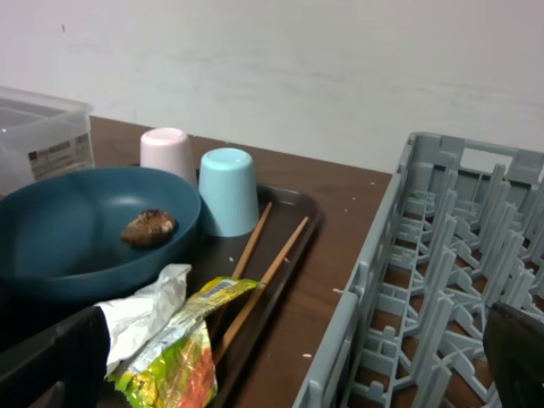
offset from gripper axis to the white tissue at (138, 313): left: 117 millimetres, then down: 113 millimetres
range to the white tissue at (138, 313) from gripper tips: 212 millimetres
